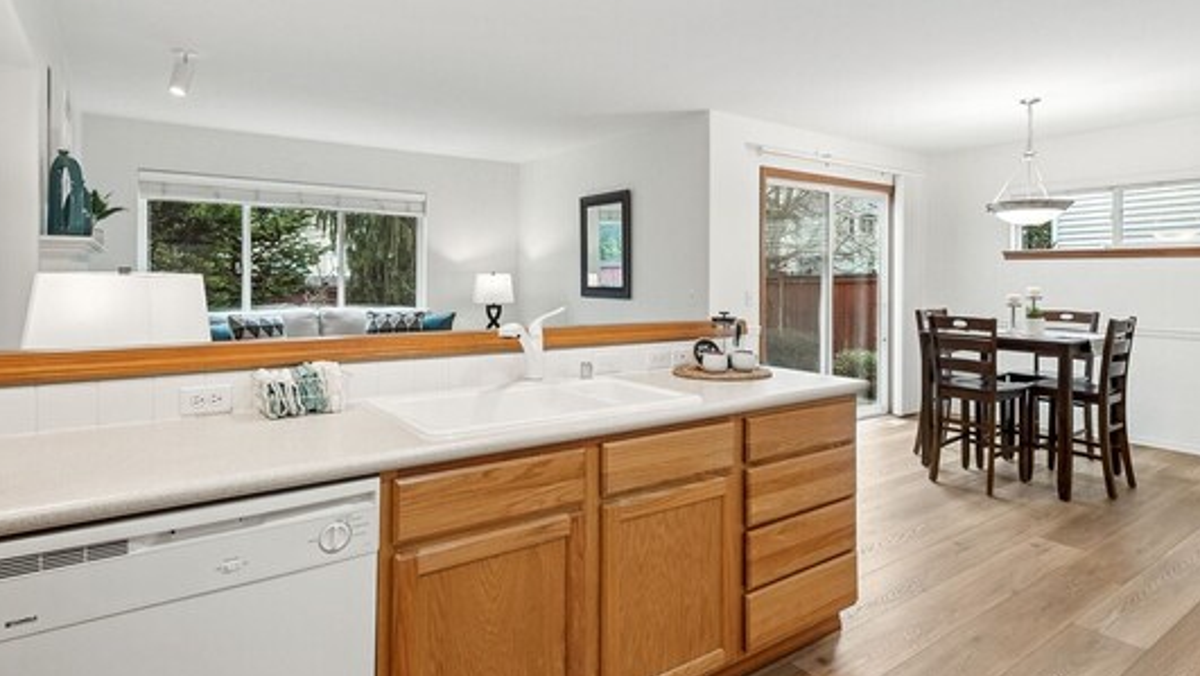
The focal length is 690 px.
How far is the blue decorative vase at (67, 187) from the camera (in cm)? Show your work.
Endpoints: (66, 149), (66, 236)
Actual size ≈ 29.9 cm
Size in pixels = 236 - 149 = 87 px
Depth = focal length * actual size / size in pixels = 690 * 29.9 / 87 = 237.1 cm
